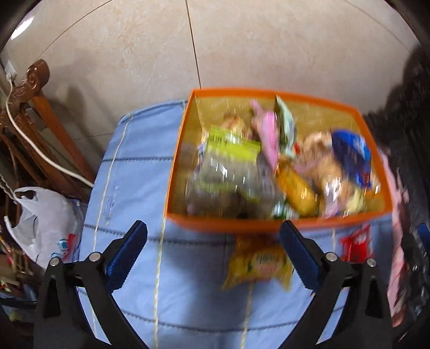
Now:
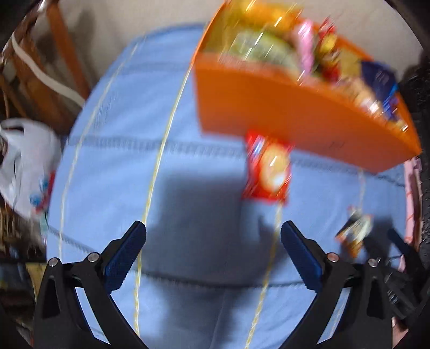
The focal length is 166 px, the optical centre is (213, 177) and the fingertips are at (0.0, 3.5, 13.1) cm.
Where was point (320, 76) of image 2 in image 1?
[286, 162]
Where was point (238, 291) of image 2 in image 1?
[225, 334]
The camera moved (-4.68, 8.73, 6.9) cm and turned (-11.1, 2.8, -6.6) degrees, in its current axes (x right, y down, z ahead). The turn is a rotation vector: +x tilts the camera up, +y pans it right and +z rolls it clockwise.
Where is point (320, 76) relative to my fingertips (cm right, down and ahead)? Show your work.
Match in image 1: (286, 162)
Lens distortion: too large to triangulate
Depth ≈ 15.7 cm
Right of the camera ≈ 14.4 cm
Down from the camera ≈ -13.5 cm
Offset = (right, down, depth) - fingertips = (14.4, -13.5, 15.7) - (0.0, 3.5, 13.1) = (14.4, -17.0, 2.6) cm
Between the fingers? no
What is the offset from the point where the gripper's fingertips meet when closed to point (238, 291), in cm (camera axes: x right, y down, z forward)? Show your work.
Match in image 1: (225, 334)
Lens distortion: too large to triangulate
Depth ≈ 16.0 cm
Right of the camera ≈ 3.0 cm
Down from the camera ≈ 13.6 cm
Offset = (right, down, depth) - fingertips = (3.0, 13.6, 16.0) - (0.0, 3.5, 13.1) = (3.0, 10.1, 2.9) cm
Between the fingers? no
